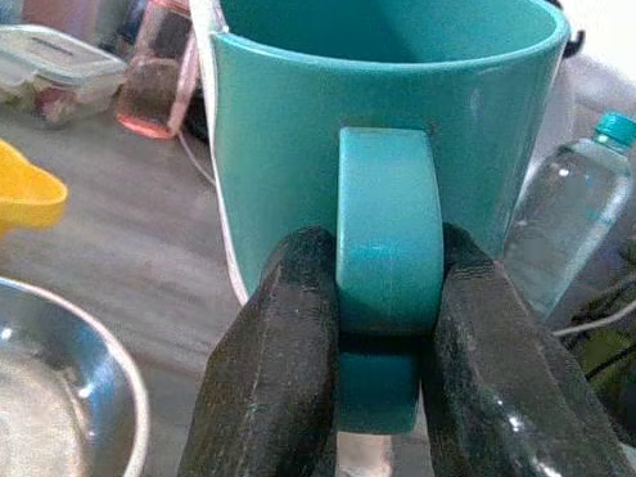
Q1. From where this photo was taken, how far away is the teal mug located at column 389, row 154? (in cm)
A1. 8.3 cm

Q2. Estimate the true distance between the spot at column 30, row 337 and the teal mug located at column 389, row 154. (in cm)
A2. 22.3 cm

Q3. Please give distance of the spot at column 40, row 126 from the spot at column 99, row 329. (in cm)
A3. 33.0 cm

Q4. Is the spot at column 30, row 337 or is the spot at column 40, row 126 the farther one from the camera?
A4. The spot at column 40, row 126

Q5. What is the direct line distance between the spot at column 88, row 135 and the spot at column 207, row 77? (in cm)
A5. 46.5 cm

Q6. For this image, determine the depth of the spot at column 407, row 415. (in cm)
A6. 8.2 cm

Q7. Could you figure out which of the spot at column 88, row 135 and the spot at column 207, row 77 is farther away?
A7. The spot at column 88, row 135

Q8. Does the spot at column 50, row 448 fall at a range of less than 50 cm from the camera?
A8. Yes

